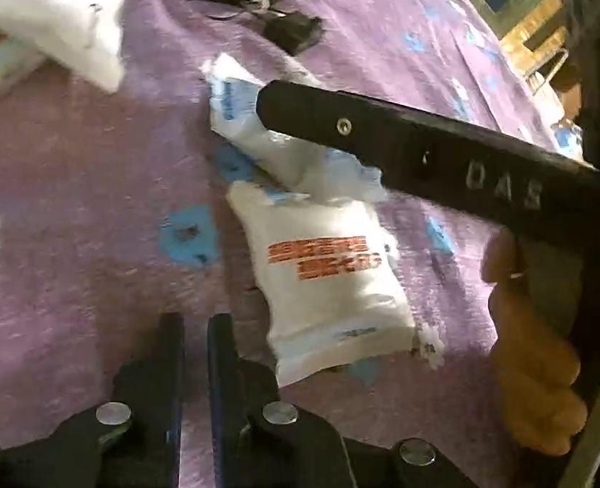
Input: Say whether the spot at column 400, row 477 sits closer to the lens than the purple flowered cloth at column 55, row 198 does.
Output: yes
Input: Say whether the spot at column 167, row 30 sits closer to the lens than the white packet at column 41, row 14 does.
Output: no
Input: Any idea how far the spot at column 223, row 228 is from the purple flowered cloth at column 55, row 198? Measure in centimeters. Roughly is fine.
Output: 6 centimeters
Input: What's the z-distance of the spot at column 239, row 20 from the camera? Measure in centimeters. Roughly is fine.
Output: Roughly 21 centimeters from the viewpoint.
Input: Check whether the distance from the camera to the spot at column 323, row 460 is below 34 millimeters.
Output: no
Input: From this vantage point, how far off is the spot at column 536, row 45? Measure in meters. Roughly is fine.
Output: Somewhere near 1.89 meters.
